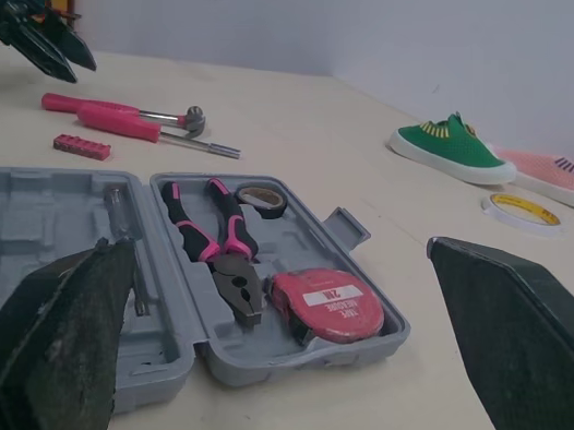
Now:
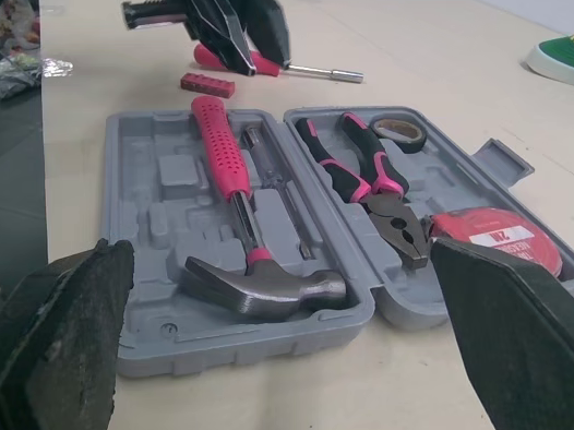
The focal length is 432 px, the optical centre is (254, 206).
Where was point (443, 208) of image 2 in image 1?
[285, 269]
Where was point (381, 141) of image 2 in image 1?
[241, 206]
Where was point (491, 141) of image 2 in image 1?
[338, 209]
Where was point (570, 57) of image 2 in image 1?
[421, 141]
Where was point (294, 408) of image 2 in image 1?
out of view
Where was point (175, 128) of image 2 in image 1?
[34, 185]
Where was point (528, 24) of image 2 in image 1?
[396, 114]
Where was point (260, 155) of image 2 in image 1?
[117, 215]
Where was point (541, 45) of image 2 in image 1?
[400, 130]
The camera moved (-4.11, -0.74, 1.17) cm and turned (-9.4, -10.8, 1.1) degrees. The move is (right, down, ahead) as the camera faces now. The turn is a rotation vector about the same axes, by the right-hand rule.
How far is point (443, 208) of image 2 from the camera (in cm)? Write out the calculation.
In image 1: (285, 269)
Lens distortion: small
Without the rotation = (285, 269) rotated by (9.4, 10.8, -1.1) degrees = (369, 197)
Disparity in x = 369 - 443 = -74 px
Pixels from centre = 369 - 254 = 115 px
Depth = (focal length * move right - pixels from centre * move ahead) / disparity = (432 * (-4.11) - 115 * 1.17) / (-74) = (-1775.52 - 134.55) / (-74) = -1910.07 / (-74) = 25.8 cm
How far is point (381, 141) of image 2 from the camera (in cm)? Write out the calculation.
In image 1: (241, 206)
Lens distortion: small
Without the rotation = (241, 206) rotated by (9.4, 10.8, -1.1) degrees = (323, 133)
Disparity in x = 323 - 381 = -58 px
Pixels from centre = 323 - 254 = 69 px
Depth = (focal length * move right - pixels from centre * move ahead) / disparity = (432 * (-4.11) - 69 * 1.17) / (-58) = (-1775.52 - 80.73) / (-58) = -1856.25 / (-58) = 32.0 cm
